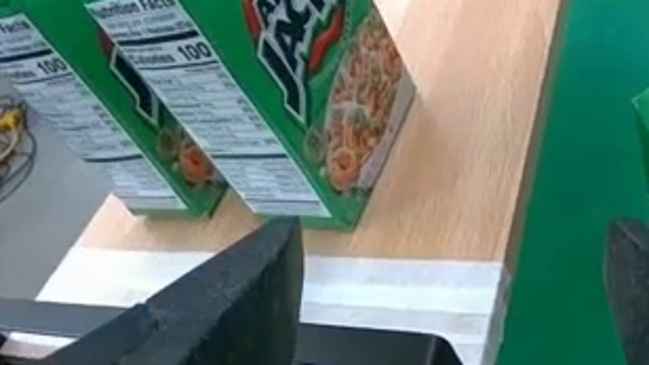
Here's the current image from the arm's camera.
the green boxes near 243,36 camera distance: 19.4 centimeters
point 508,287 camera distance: 20.3 centimeters
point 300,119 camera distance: 21.4 centimeters
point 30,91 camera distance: 24.2 centimeters
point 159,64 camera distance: 20.3 centimeters
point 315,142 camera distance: 22.0 centimeters
